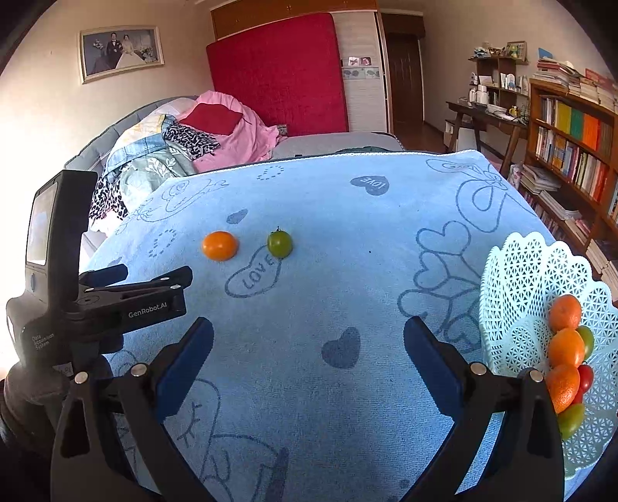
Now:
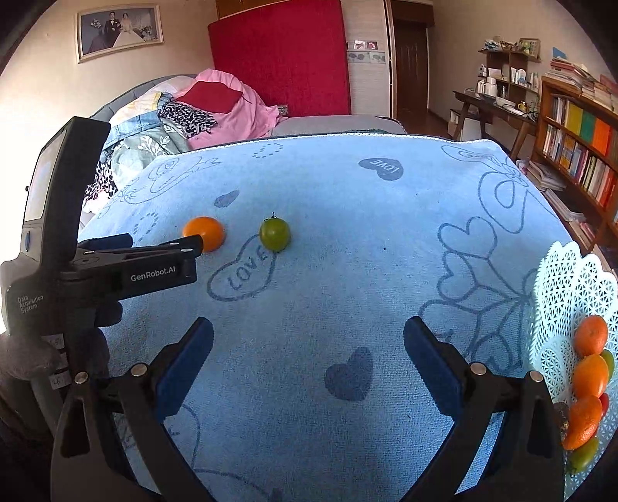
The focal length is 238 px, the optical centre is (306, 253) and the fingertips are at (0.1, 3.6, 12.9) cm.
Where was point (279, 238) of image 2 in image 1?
[283, 247]
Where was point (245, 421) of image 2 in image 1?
[257, 390]
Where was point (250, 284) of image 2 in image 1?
[261, 284]
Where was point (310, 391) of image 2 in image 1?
[310, 362]
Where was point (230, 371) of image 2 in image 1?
[245, 351]
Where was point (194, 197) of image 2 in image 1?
[207, 215]
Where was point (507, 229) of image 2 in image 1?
[481, 229]
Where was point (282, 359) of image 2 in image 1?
[287, 339]
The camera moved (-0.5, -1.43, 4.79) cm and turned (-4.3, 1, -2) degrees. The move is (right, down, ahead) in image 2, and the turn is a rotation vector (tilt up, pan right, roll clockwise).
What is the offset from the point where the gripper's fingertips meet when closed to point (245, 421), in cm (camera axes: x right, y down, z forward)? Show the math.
Same point in image 1: (257, 390)
Lens distortion: too large to triangulate
Estimated depth: about 12.0 cm
Right of the camera: about -3.9 cm
Down from the camera: about 10.7 cm
Offset = (right, down, depth) - fingertips = (-3.9, 10.7, 12.0) - (0.1, 3.6, 12.9) = (-4.0, 7.1, -0.9) cm
If I closed now, would that point be between the fingertips? no
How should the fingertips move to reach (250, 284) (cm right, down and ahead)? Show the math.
Same point in image 1: (261, 284)
Lens distortion: small
With the camera's turn undone = (261, 284) rotated by (4.3, -1, 2) degrees = (256, 264)
Parallax in y = 264 - 284 = -20 px
Pixels from centre = 264 - 253 = 11 px
Depth = (focal length * move down - pixels from centre * move ahead) / parallax = (238 * (-1.43) - 11 * 4.79) / (-20) = (-340.34 - 52.69) / (-20) = -393.03 / (-20) = 19.7 cm
Right of the camera = (x - centre x) * depth / focal length = (250 - 306) * 19.7 / 238 = -4.6 cm
Down from the camera = (y - centre y) * depth / focal length = (284 - 253) * 19.7 / 238 = 2.6 cm
Offset = (right, down, depth) - fingertips = (-4.6, 2.6, 19.7) - (0.1, 3.6, 12.9) = (-4.7, -1.0, 6.8) cm
If I closed now, would that point be between the fingertips? no
